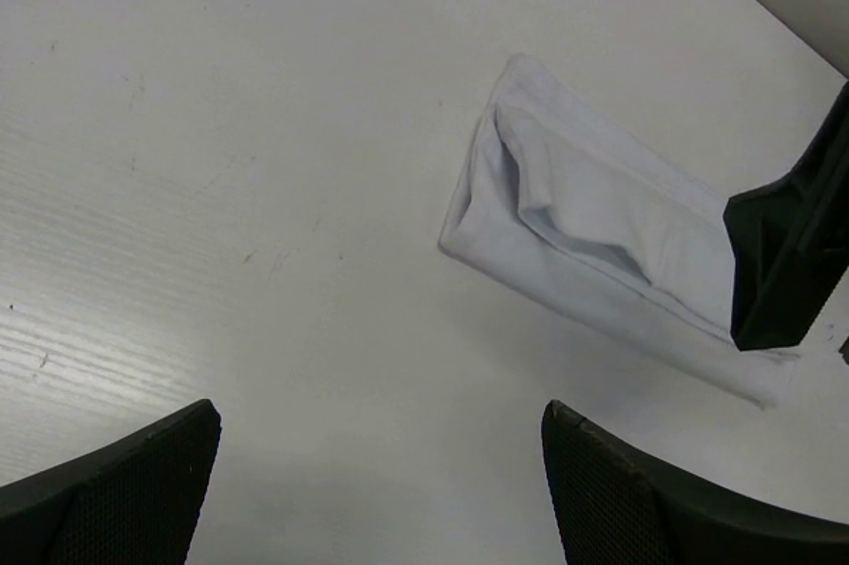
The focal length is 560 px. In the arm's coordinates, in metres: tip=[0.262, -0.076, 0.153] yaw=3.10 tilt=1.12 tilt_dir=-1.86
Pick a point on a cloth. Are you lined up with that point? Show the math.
Cloth: at (567, 212)
Where the gripper would land, going straight down: (254, 423)
Error right in the picture ≈ 0.200 m
Error up in the picture ≈ 0.147 m
Picture right, in the arm's axes = (cos(yaw), sin(yaw)) = (cos(3.10), sin(3.10)) = (-0.999, 0.042)
Picture up, in the arm's axes = (-sin(yaw), cos(yaw)) = (-0.042, -0.999)
Move = error right × picture right + error up × picture up = 0.200 × (-0.999, 0.042) + 0.147 × (-0.042, -0.999) = (-0.206, -0.138) m
New position = tip + move = (0.262, -0.076) + (-0.206, -0.138) = (0.056, -0.214) m
Distance to move = √((-0.206)² + (-0.138)²) = 0.248 m
Lined up (within 0.02 m)? 0.248 ≥ 0.02, so no
